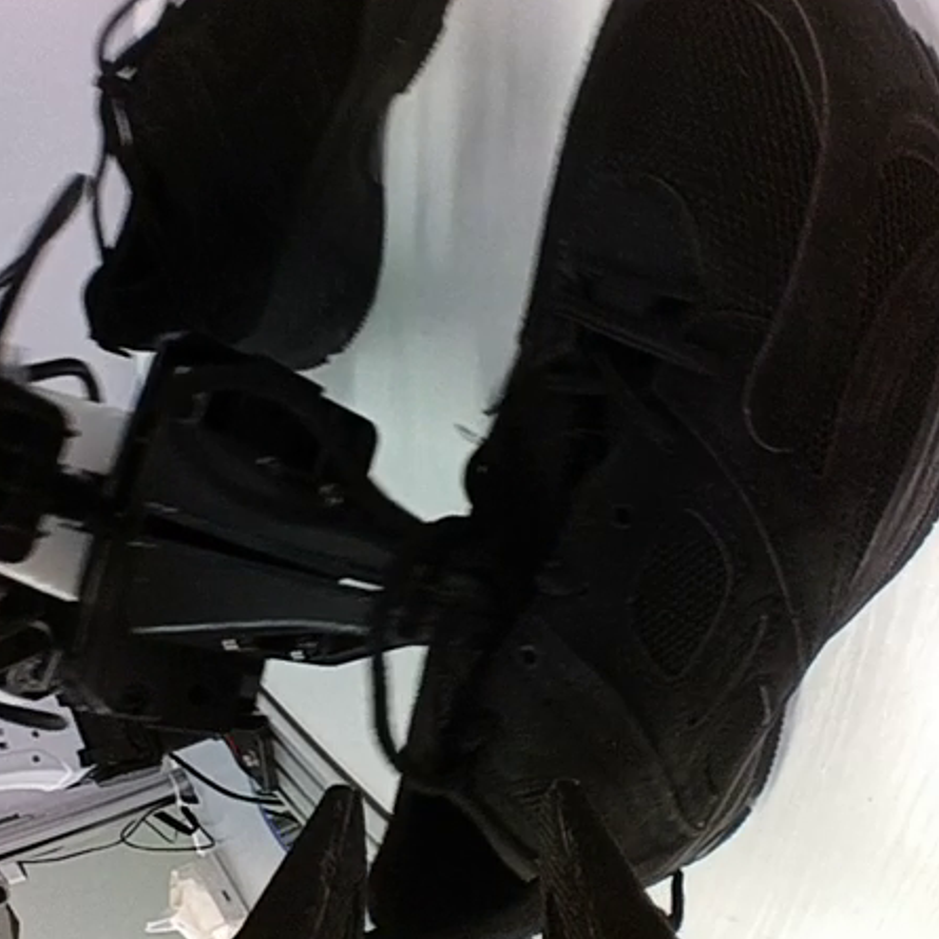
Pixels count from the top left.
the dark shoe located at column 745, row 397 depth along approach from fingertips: 5 cm
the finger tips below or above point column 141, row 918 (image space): above
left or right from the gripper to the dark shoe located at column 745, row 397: right
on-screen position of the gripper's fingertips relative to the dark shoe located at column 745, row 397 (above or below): below
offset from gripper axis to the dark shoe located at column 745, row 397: right by 5 cm, then up by 4 cm
